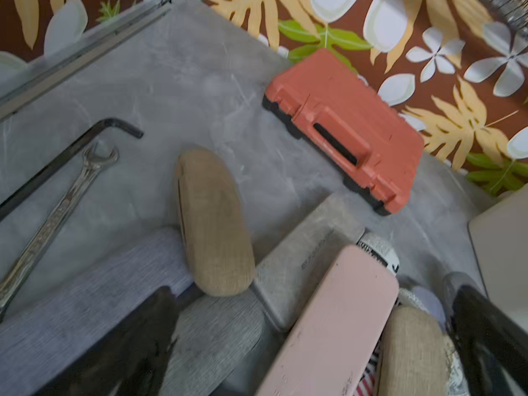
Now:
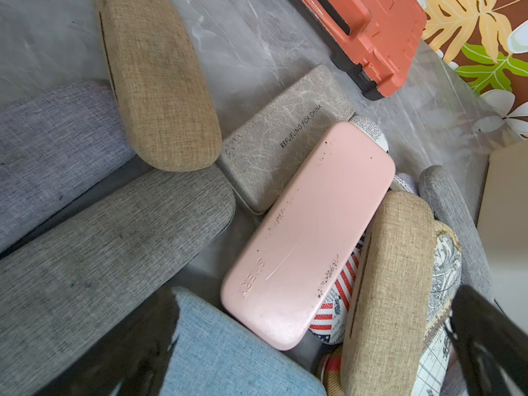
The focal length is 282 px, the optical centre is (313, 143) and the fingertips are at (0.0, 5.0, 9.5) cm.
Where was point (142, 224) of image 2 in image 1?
[195, 341]
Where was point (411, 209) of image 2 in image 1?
[417, 324]
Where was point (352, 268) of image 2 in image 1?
[369, 385]
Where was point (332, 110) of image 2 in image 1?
[344, 231]
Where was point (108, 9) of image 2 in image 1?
[184, 178]
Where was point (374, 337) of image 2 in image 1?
out of view
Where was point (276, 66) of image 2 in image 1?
[298, 196]
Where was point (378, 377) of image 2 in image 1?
out of view
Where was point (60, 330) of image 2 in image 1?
out of view
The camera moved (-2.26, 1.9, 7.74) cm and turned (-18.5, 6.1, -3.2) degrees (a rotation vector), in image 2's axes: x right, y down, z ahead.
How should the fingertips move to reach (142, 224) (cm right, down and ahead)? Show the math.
Same point in image 1: (195, 341)
Lens distortion: small
Without the rotation = (195, 341) rotated by (18.5, -6.1, 3.2) degrees = (171, 226)
Shift in x = 171 - 142 = 29 px
Pixels from centre = 171 - 313 = -142 px
Depth = (focal length * move right - pixels from centre * move ahead) / shift = (282 * (-2.26) - (-142) * 7.74) / 29 = (-637.32 - (-1099.08)) / 29 = 461.76 / 29 = 15.9 cm
Right of the camera ≈ -9.6 cm
Down from the camera ≈ 4.3 cm
From the fingertips = (right, down, depth) - fingertips = (-9.6, 4.3, 15.9) - (0.0, 5.0, 9.5) = (-9.6, -0.7, 6.4) cm
Between the fingers? no
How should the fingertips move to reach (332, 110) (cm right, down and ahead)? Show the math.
Same point in image 1: (344, 231)
Lens distortion: small, but non-square pixels can throw off triangulation
Depth by eye ≈ 29.9 cm
Right of the camera ≈ 2.1 cm
Down from the camera ≈ -3.3 cm
From the fingertips = (right, down, depth) - fingertips = (2.1, -3.3, 29.9) - (0.0, 5.0, 9.5) = (2.1, -8.3, 20.4) cm
Between the fingers? no
